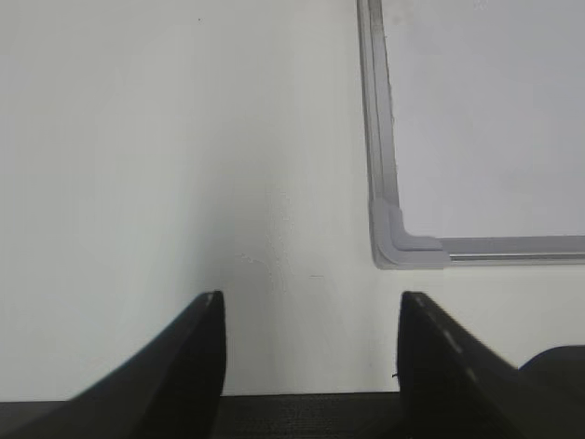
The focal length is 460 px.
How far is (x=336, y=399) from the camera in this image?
1.001 ft

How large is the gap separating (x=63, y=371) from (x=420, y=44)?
0.371m

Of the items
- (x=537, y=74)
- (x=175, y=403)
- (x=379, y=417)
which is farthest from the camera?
(x=537, y=74)

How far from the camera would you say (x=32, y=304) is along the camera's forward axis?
13.26 inches

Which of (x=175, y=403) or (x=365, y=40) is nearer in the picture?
(x=175, y=403)

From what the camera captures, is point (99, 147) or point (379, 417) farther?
point (99, 147)

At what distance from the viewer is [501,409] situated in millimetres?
70

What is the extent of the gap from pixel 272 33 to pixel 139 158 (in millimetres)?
159

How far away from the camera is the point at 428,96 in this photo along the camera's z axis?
14.53 inches

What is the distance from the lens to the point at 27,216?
35.8cm

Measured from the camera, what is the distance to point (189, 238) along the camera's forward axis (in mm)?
347

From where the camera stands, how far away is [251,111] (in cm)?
37.7

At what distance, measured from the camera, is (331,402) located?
0.305m

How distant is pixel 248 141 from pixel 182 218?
0.081 m

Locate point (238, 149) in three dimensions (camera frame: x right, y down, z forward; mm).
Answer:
(-44, -56, 367)

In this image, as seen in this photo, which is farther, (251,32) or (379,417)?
(251,32)

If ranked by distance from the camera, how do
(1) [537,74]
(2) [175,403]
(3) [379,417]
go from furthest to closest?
1. (1) [537,74]
2. (3) [379,417]
3. (2) [175,403]

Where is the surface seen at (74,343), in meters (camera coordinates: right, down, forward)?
(-0.152, 0.086, 0.327)

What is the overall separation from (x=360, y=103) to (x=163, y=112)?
164 mm

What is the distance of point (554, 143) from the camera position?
1.150 feet

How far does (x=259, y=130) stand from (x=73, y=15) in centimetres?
21.3

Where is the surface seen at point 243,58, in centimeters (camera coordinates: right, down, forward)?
(-4.2, -13.9, 39.3)

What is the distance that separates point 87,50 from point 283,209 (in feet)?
0.758
